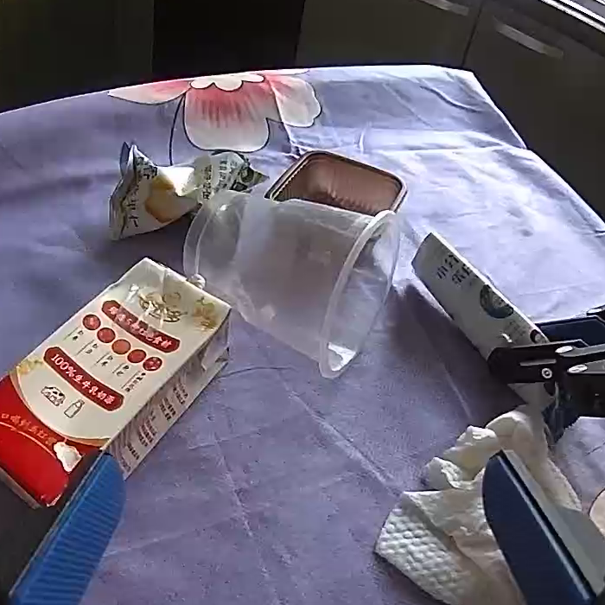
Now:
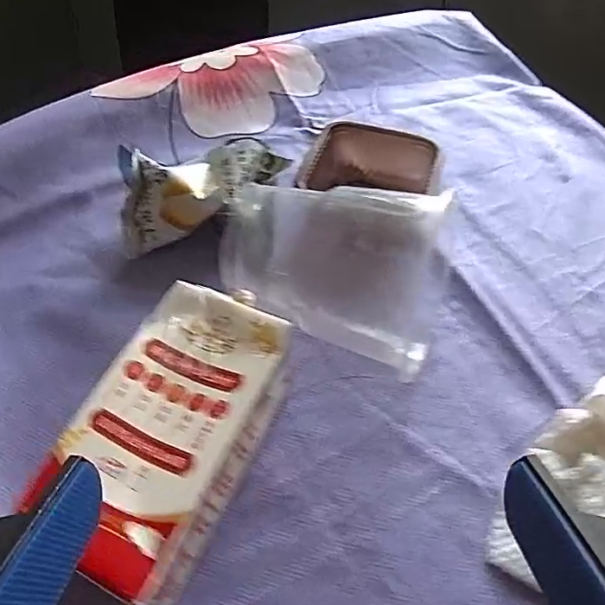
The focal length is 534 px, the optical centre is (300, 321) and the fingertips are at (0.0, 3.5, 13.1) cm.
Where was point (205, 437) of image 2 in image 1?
[136, 384]
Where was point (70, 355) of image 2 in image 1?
[43, 309]
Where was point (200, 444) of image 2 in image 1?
[131, 389]
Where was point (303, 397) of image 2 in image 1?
[236, 377]
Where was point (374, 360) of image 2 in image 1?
[307, 357]
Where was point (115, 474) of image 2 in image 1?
[56, 401]
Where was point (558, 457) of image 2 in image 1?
[457, 469]
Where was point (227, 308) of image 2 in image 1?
[180, 285]
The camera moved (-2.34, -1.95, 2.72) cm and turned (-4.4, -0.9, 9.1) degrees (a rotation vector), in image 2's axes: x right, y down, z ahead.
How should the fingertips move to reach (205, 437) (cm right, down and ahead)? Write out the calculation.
Same point in image 1: (136, 384)
Lens distortion: small
Without the rotation = (136, 384) rotated by (4.4, 0.9, -9.1) degrees = (155, 367)
Shift in y = 367 - 437 = -70 px
Pixels from centre = 367 - 321 = 46 px
Depth = (focal length * move down - pixels from centre * move ahead) / shift = (534 * (-1.95) - 46 * 2.72) / (-70) = (-1041.3 - 125.12) / (-70) = -1166.42 / (-70) = 16.7 cm
Right of the camera: about -3.1 cm
Down from the camera: about 3.7 cm
From the fingertips = (right, down, depth) - fingertips = (-3.1, 3.7, 16.7) - (0.0, 3.5, 13.1) = (-3.1, 0.2, 3.6) cm
Would closing now pinch that exact spot? no
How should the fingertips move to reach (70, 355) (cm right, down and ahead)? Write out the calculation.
Same point in image 1: (43, 309)
Lens distortion: noticeable, but triangulation still works here
Without the rotation = (43, 309) rotated by (4.4, 0.9, -9.1) degrees = (51, 308)
Shift in y = 308 - 355 = -47 px
Pixels from centre = 308 - 321 = -13 px
Depth = (focal length * move down - pixels from centre * move ahead) / shift = (534 * (-1.95) - (-13) * 2.72) / (-47) = (-1041.3 - (-35.36)) / (-47) = -1005.94 / (-47) = 21.4 cm
Right of the camera: about -9.9 cm
Down from the camera: about 1.5 cm
From the fingertips = (right, down, depth) - fingertips = (-9.9, 1.5, 21.4) - (0.0, 3.5, 13.1) = (-9.9, -2.0, 8.3) cm
Would closing now pinch that exact spot? no
